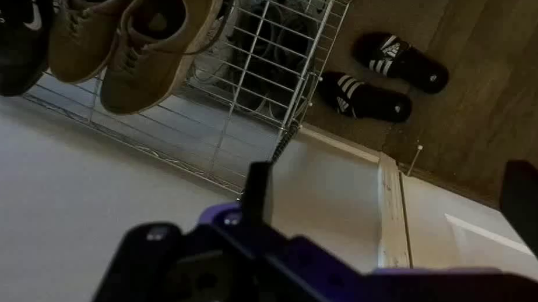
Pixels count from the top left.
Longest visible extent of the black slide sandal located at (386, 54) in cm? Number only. 25.7
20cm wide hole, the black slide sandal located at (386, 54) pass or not Yep.
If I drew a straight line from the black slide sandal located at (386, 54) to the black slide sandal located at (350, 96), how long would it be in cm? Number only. 14.4
